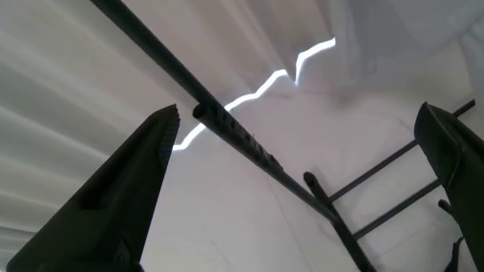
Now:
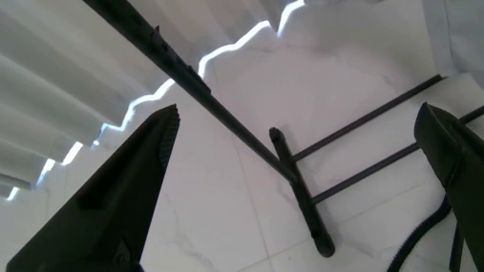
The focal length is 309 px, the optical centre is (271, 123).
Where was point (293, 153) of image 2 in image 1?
[328, 195]
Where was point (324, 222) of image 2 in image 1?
[366, 256]
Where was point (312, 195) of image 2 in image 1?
[352, 232]
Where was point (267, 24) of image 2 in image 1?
[284, 73]
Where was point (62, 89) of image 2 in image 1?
[102, 150]
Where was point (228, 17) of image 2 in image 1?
[249, 70]
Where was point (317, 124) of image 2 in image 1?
[346, 166]
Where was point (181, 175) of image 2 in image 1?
[224, 220]
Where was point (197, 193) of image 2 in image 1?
[242, 237]
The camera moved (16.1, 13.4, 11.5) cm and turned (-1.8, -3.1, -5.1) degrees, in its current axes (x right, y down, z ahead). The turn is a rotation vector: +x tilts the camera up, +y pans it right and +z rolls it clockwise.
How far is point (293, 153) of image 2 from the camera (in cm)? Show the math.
Match in image 1: (328, 195)
Lens distortion: small
Corrected for the turn = (328, 195) rotated by (1.8, 3.1, 5.1) degrees = (339, 191)
Parallax in x = 339 - 293 = 46 px
Pixels from centre = 339 - 271 = 68 px
Depth = (focal length × move right - pixels from centre × move ahead) / parallax = (309 × 16.1 - 68 × 11.5) / 46 = (4974.9 - 782) / 46 = 4192.9 / 46 = 91.1 cm
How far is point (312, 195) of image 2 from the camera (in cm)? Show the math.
Match in image 1: (352, 232)
Lens distortion: small
Corrected for the turn = (352, 232) rotated by (1.8, 3.1, 5.1) degrees = (359, 230)
Parallax in x = 359 - 312 = 47 px
Pixels from centre = 359 - 271 = 88 px
Depth = (focal length × move right - pixels from centre × move ahead) / parallax = (309 × 16.1 - 88 × 11.5) / 47 = (4974.9 - 1012) / 47 = 3962.9 / 47 = 84.3 cm
